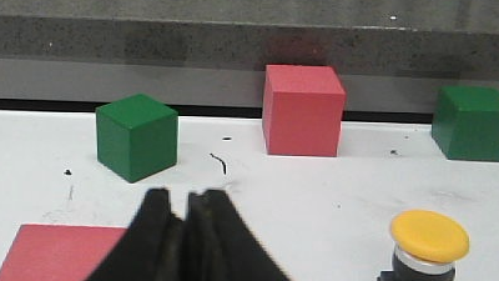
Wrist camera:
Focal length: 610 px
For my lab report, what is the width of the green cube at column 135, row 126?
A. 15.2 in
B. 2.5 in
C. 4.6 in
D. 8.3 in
B
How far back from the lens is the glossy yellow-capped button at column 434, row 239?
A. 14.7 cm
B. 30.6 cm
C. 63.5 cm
B
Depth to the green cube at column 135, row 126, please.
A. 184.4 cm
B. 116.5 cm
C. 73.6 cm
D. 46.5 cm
D
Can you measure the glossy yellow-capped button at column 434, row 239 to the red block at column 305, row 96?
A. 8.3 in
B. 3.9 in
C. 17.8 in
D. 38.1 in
A
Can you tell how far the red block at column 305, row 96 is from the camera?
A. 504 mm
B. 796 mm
A
